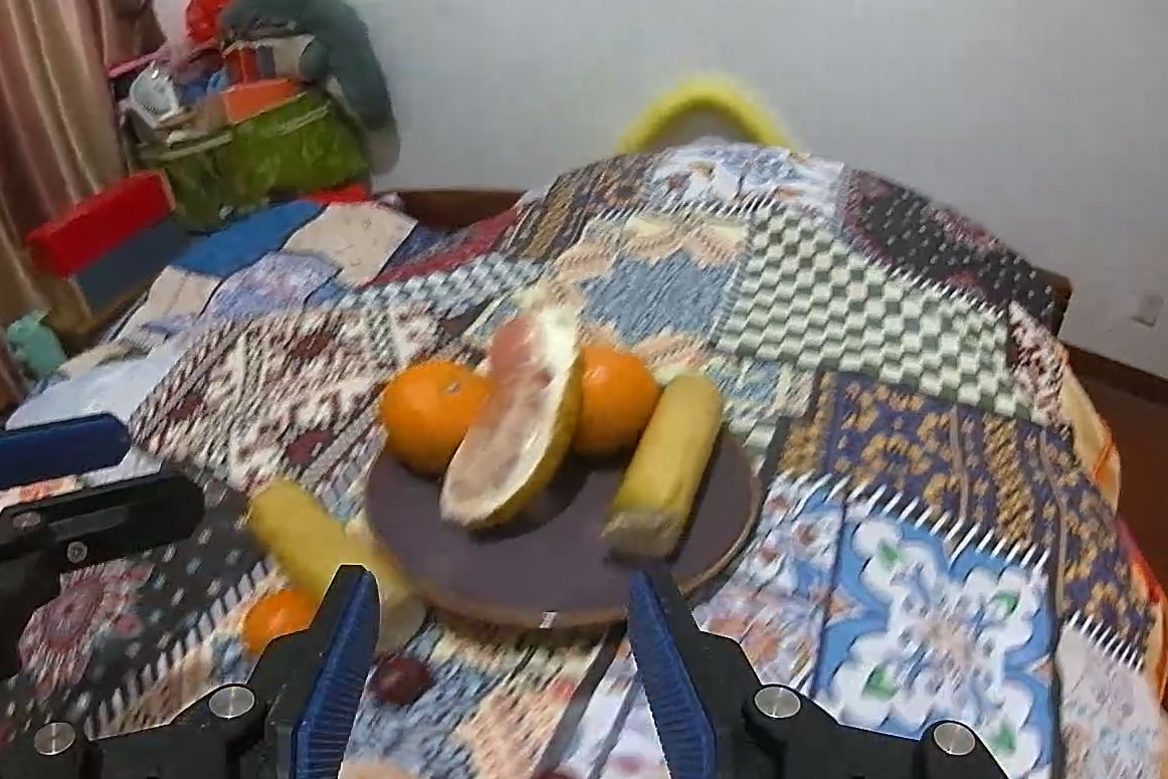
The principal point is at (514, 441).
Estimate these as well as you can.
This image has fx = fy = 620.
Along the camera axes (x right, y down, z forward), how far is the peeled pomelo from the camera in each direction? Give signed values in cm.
1.0, 0.3, 28.3

